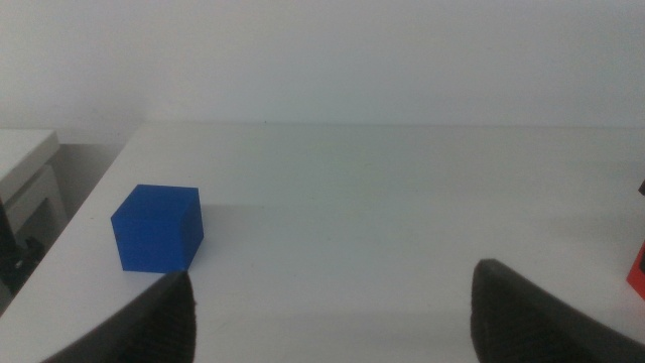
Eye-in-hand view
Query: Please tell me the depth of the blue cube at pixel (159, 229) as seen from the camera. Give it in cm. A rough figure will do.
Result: 34cm
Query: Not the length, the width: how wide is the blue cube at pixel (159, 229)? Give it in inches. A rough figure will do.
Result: 3in
